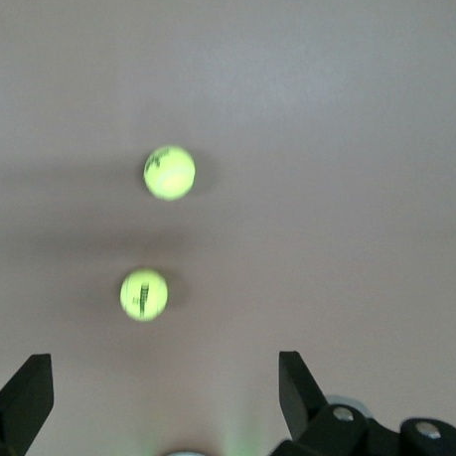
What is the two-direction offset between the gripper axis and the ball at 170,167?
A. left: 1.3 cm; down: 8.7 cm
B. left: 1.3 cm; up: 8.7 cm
B
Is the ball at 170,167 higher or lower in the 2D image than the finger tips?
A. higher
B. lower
A
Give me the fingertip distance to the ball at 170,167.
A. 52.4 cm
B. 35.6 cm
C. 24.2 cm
B
